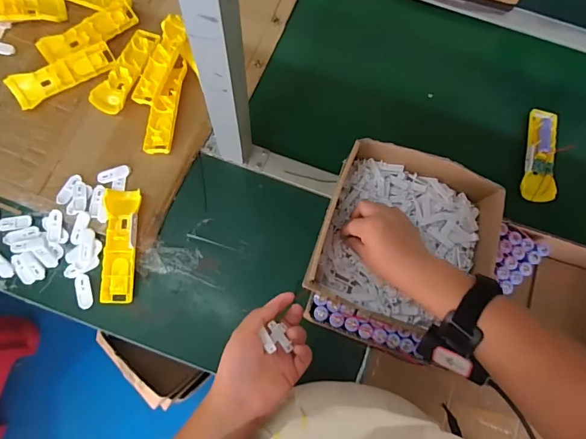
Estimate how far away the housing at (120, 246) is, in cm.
58.3
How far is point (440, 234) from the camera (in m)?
0.470
